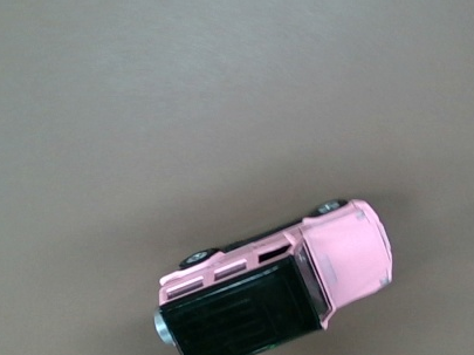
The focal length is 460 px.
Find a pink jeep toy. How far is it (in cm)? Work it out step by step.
Pixel: (239, 298)
Opposite edges: (157, 330), (387, 241)
Apparent span = √((387 − 157)² + (330 − 241)²) = 247 px
Physical span ≈ 12.9 cm
Distance from the camera = focal length × physical span / apparent span = 460 × 12.9 / 247 = 24.0 cm
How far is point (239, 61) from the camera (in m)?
0.243
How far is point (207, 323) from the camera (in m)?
0.224
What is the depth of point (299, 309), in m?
0.224
